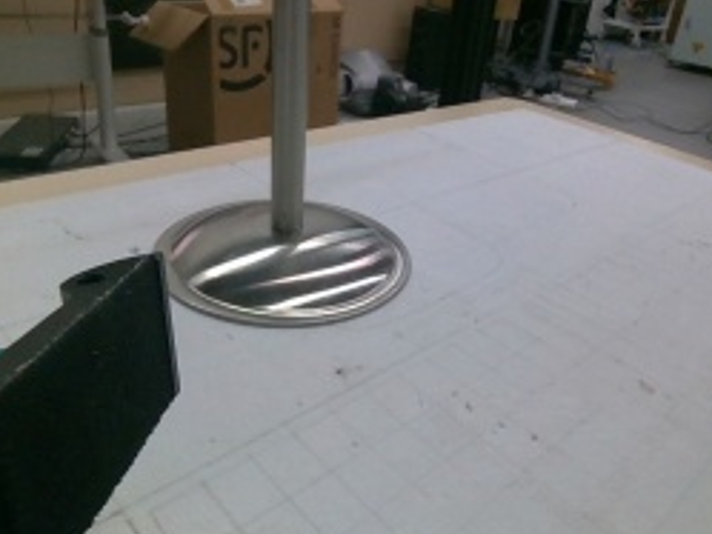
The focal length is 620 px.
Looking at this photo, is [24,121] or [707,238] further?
[24,121]

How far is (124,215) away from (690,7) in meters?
4.649

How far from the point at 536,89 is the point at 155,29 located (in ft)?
7.368

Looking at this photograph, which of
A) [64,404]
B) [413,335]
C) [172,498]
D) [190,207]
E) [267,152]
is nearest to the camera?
[64,404]

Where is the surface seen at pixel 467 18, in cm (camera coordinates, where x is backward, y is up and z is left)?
(-168.2, 69.1, -31.1)

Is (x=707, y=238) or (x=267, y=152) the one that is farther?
(x=267, y=152)

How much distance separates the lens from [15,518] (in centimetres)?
6.4

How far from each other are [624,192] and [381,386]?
34.5cm

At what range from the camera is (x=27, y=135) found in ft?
7.055

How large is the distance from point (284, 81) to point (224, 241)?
4.09 inches

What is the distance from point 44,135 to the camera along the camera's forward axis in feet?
7.071

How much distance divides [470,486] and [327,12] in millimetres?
1806

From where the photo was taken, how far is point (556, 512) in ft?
0.745

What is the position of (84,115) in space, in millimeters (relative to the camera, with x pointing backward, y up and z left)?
(-2404, 577, 1024)

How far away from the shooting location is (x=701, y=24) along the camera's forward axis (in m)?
3.959

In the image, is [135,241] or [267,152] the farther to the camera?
[267,152]

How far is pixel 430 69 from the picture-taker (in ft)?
10.465

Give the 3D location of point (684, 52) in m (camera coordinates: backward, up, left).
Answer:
(-4.096, 1.488, -2.281)

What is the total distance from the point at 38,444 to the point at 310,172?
438 millimetres

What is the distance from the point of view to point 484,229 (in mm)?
431

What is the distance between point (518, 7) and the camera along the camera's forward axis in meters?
3.233

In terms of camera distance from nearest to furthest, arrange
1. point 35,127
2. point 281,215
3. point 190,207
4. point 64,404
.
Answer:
1. point 64,404
2. point 281,215
3. point 190,207
4. point 35,127

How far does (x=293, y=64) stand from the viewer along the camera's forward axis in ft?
1.037
